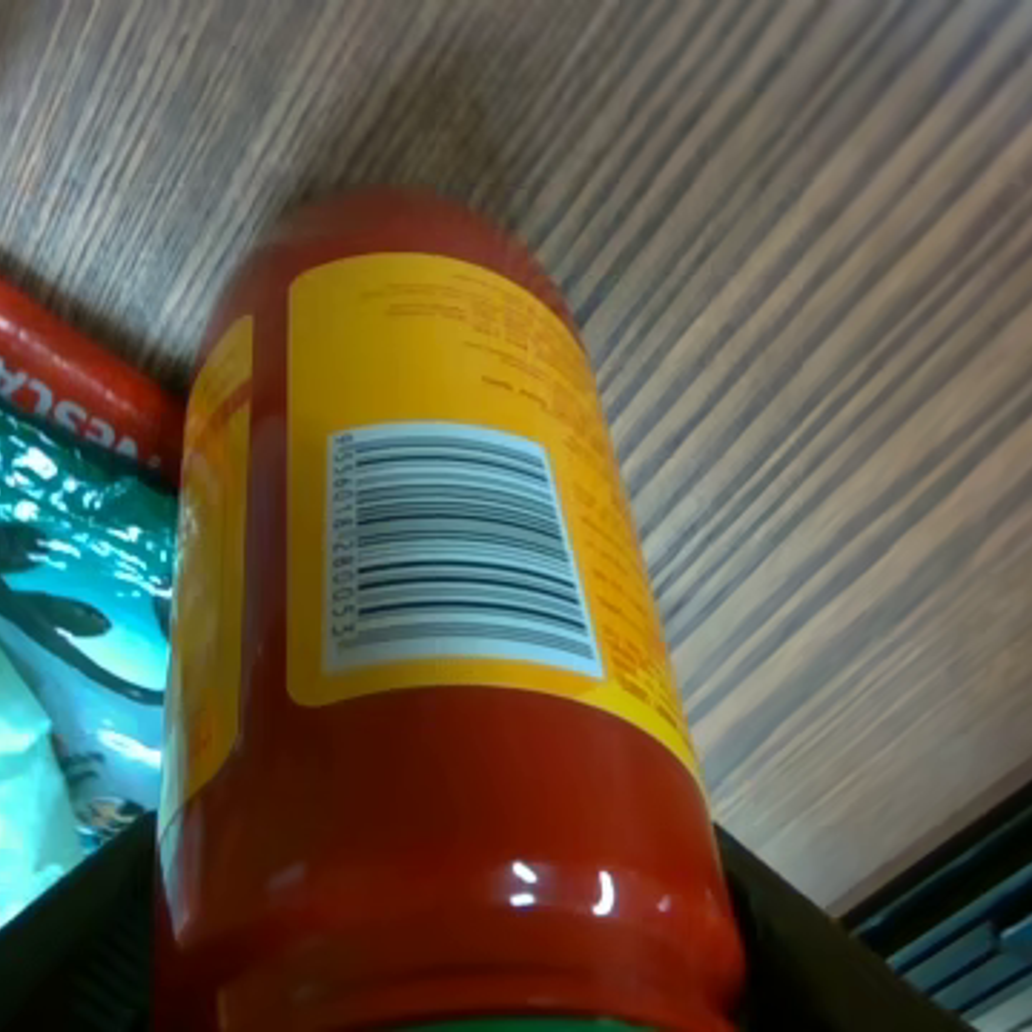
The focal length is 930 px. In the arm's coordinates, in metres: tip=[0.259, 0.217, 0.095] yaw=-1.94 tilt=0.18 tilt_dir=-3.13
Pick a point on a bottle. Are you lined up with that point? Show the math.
Bottle: at (440, 844)
Going straight down, the gripper lands at: (393, 382)
Error right in the picture ≈ -0.001 m
Error up in the picture ≈ 0.027 m, ignoring height (the point only appears below the landing spot because of the viewpoint)
Picture right, in the arm's axes = (cos(yaw), sin(yaw)) = (cos(-1.94), sin(-1.94)) = (-0.361, -0.933)
Picture up, in the arm's axes = (-sin(yaw), cos(yaw)) = (0.933, -0.361)
Move = error right × picture right + error up × picture up = -0.001 × (-0.361, -0.933) + 0.027 × (0.933, -0.361) = (0.026, -0.009) m
Goal = tip + move = (0.259, 0.217) + (0.026, -0.009) = (0.285, 0.208) m
Length of the move = √(0.026² + (-0.009)²) = 0.028 m
Lined up (within 0.02 m)? 0.028 ≥ 0.02, so no
